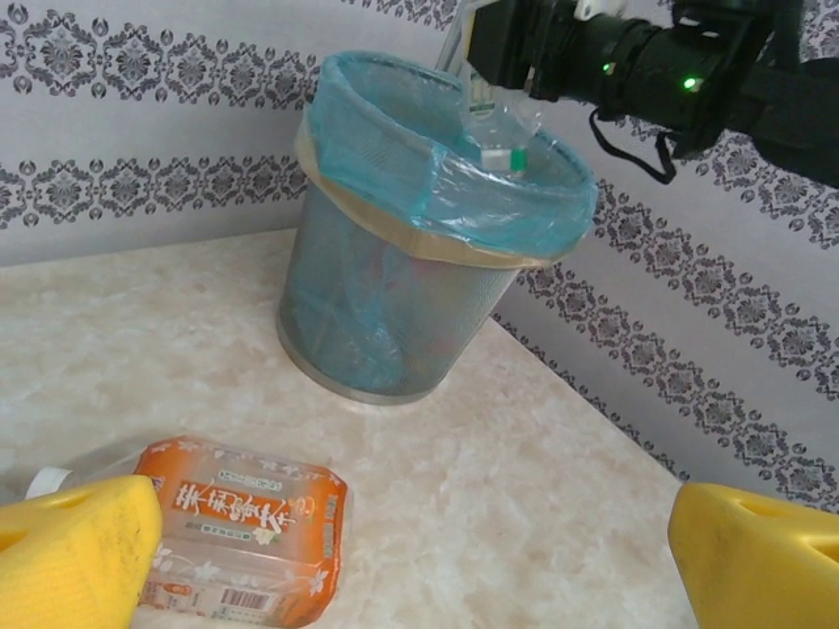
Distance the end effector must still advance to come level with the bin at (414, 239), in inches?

That'd be 12.5 in.

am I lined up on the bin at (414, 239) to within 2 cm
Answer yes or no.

no

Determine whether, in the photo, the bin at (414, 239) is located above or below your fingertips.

The bin at (414, 239) appears above the fingertips in the photo.

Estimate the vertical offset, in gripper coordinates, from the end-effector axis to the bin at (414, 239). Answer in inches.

It's 1.9 in down in the gripper's frame.

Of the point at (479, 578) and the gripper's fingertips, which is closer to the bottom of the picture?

The point at (479, 578) is nearer the bottom of the picture than the gripper's fingertips.

